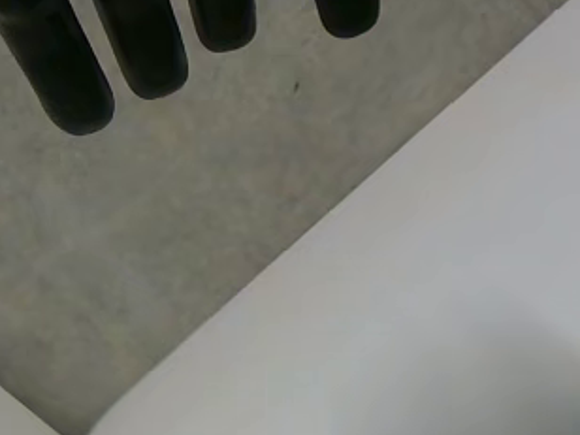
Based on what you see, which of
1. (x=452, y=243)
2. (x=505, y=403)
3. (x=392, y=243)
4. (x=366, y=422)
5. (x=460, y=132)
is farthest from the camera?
(x=460, y=132)

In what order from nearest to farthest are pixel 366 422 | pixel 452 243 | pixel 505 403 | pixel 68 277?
pixel 505 403
pixel 366 422
pixel 452 243
pixel 68 277

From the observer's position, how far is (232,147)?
0.629 meters

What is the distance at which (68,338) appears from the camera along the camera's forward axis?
653 mm

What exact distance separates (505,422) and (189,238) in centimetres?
41.4

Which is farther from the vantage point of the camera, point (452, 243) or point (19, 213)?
point (19, 213)

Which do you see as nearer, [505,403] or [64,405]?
[505,403]

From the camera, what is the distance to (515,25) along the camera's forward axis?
632 mm

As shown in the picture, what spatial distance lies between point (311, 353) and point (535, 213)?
156 millimetres

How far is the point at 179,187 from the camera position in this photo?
0.632 metres

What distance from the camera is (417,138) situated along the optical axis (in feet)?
2.066

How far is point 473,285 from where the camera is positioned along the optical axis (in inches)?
14.31

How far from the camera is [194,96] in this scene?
2.020 feet

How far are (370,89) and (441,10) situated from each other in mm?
90

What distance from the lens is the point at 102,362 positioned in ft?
2.172

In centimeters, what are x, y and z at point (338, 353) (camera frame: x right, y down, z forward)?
(2.7, 7.7, 41.5)

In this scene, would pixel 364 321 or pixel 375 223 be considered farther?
pixel 375 223

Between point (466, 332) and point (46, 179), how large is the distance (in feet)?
1.332

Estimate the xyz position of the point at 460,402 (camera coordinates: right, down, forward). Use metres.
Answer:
(0.070, 0.076, 0.299)

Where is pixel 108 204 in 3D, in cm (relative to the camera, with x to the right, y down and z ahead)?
(-15.1, -1.1, 62.9)

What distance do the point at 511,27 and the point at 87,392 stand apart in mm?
493

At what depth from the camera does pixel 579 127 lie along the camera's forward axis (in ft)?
1.352

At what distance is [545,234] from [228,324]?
0.317 metres
